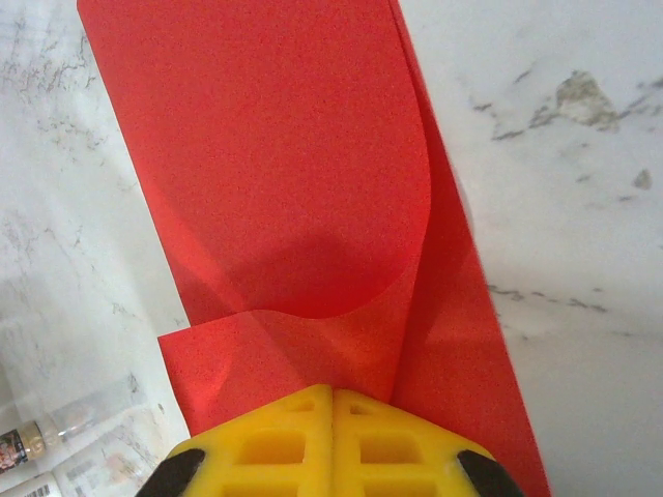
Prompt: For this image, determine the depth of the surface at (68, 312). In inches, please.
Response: around 9.1 inches

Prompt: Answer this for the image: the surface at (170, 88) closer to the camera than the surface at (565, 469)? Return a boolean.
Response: false

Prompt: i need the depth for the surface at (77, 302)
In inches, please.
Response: around 8.5 inches

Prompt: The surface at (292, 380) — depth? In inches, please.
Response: around 4.0 inches

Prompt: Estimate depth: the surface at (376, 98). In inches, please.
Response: around 2.6 inches

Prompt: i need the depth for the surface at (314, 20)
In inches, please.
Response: around 2.8 inches

